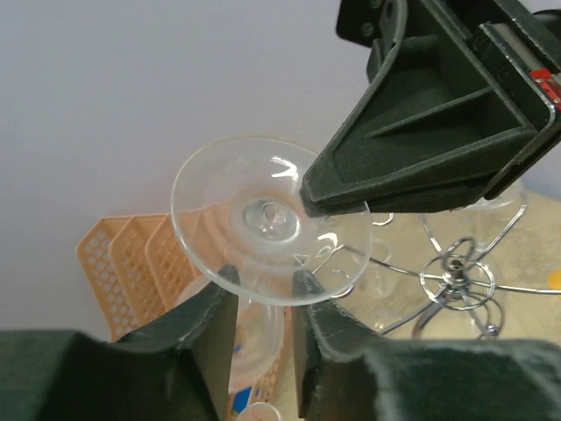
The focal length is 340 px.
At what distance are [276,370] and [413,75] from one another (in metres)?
0.56

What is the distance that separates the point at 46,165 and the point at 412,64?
2.061 ft

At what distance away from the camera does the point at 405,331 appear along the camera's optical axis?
588 mm

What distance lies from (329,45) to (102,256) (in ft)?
2.08

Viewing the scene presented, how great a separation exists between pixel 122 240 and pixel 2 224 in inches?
8.05

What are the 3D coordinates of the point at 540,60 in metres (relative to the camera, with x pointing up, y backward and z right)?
(0.055, -0.121, 0.091)

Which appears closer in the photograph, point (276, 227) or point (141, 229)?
point (276, 227)

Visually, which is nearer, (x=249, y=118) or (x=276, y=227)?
(x=276, y=227)

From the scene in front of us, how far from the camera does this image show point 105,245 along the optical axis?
25.53 inches

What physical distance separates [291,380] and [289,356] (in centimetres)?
4.3

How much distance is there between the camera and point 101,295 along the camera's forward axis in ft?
2.07

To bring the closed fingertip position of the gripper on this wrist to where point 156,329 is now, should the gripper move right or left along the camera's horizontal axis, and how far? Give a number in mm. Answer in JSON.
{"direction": "left", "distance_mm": 21}

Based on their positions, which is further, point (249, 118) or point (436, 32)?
point (249, 118)

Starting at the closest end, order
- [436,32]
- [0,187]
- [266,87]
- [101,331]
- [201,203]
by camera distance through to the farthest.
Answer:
[201,203]
[436,32]
[0,187]
[266,87]
[101,331]

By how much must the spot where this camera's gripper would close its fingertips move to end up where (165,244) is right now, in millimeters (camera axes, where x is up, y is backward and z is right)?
(-27, -429, -195)

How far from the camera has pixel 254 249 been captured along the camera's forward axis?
11.6 centimetres

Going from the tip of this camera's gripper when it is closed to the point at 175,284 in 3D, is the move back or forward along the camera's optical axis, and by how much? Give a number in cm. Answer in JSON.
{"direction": "forward", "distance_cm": 44.8}

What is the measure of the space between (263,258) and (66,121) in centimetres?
59.4

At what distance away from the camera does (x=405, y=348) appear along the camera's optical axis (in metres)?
0.03

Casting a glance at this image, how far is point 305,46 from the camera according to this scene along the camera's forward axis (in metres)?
0.71

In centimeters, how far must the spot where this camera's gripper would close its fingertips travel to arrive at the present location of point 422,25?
12.9

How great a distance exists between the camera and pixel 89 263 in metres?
0.62

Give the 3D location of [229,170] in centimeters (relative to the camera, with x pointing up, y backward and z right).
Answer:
(1.5, -12.3, -2.0)

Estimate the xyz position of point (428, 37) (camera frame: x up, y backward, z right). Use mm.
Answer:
(75, -144, 61)

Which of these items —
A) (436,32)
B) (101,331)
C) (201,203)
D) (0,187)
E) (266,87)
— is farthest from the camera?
(101,331)

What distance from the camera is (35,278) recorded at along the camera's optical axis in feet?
2.11

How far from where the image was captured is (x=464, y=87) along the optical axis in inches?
5.33
